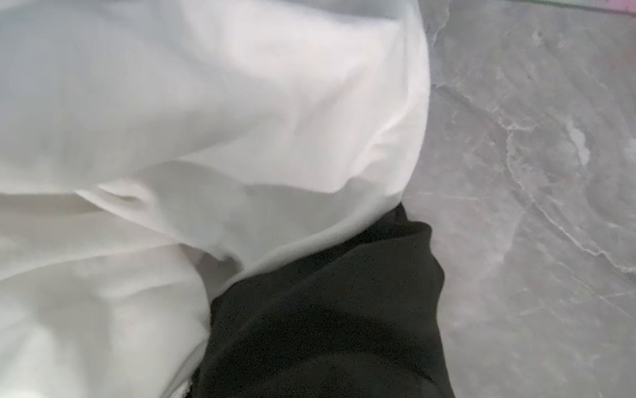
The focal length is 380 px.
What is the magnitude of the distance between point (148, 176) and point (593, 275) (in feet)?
0.738

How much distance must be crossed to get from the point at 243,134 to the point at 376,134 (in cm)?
6.1

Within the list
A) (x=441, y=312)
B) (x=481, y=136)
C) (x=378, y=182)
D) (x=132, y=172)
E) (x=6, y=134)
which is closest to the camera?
(x=6, y=134)

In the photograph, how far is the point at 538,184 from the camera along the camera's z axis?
0.223 m

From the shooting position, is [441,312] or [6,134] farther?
[441,312]

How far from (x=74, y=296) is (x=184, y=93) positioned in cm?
6.8

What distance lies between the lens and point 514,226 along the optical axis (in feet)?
0.709

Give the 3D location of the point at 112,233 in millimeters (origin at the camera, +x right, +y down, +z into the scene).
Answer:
(-67, 11, 119)

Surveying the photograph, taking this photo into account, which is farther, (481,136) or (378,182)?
(481,136)

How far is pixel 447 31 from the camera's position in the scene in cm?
24.4

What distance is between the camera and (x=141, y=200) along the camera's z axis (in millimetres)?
121

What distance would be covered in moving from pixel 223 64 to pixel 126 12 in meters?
0.030

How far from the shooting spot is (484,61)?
0.240m

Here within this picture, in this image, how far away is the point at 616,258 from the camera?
21.5cm

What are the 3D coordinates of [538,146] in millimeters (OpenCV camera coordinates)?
(122, -26, 228)

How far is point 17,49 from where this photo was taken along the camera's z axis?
9.8cm

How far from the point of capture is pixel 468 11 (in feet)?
0.814

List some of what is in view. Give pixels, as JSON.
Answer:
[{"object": "big white crumpled cloth", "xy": [58, 130]}]
